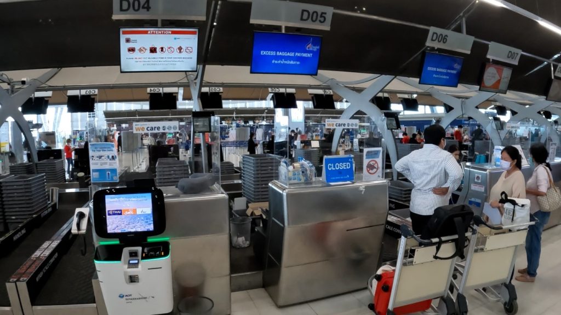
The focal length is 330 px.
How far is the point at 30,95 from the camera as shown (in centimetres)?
924

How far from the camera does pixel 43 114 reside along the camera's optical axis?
10.6m

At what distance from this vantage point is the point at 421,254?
2711 mm

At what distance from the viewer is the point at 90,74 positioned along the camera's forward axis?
1045 cm

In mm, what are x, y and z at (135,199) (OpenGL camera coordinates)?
(-1064, -312, -2428)

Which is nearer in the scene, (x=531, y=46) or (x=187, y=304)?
(x=187, y=304)

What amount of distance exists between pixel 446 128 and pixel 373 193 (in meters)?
15.7

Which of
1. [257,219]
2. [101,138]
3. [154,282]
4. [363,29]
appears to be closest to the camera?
[154,282]

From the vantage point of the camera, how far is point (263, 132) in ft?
65.4

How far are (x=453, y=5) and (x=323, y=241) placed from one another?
5.52 metres

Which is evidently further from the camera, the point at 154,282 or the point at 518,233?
the point at 518,233

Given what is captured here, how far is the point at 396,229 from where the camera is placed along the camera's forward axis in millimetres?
4887

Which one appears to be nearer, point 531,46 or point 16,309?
point 16,309

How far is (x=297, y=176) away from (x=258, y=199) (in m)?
2.54

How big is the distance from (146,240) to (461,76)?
940 cm

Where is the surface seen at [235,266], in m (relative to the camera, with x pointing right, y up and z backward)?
(-0.55, -1.33, -4.05)

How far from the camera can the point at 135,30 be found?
4.25m

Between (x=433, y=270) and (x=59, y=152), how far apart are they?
11.0m

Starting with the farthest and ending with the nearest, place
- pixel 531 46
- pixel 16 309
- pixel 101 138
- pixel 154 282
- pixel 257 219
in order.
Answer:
pixel 531 46, pixel 257 219, pixel 101 138, pixel 16 309, pixel 154 282

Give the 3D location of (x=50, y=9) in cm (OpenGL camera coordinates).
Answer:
(-342, 221, -491)

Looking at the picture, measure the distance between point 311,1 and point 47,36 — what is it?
15.0 ft

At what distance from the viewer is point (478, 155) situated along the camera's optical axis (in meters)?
5.96

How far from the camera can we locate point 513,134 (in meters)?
7.93
